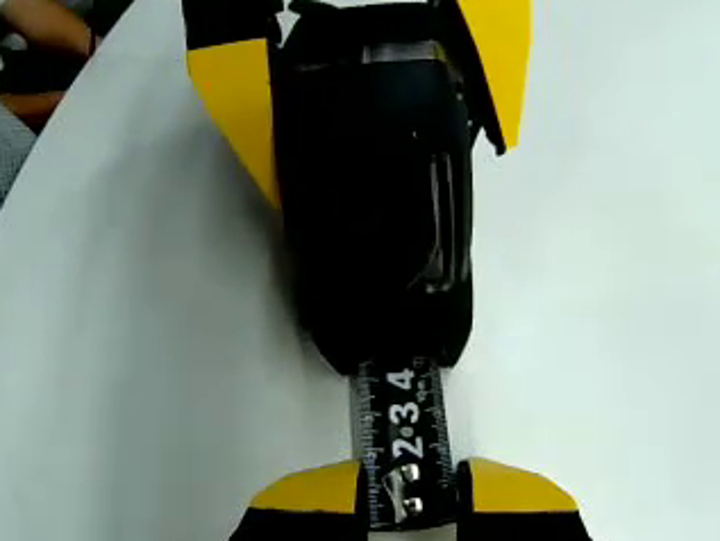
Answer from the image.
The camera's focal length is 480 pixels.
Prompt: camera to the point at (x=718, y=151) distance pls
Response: 165 mm

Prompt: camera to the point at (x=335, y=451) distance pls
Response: 132 mm

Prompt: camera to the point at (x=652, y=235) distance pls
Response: 151 mm

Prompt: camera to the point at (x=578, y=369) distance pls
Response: 133 mm

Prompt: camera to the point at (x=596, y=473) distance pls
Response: 116 mm

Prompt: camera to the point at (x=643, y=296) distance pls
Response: 140 mm

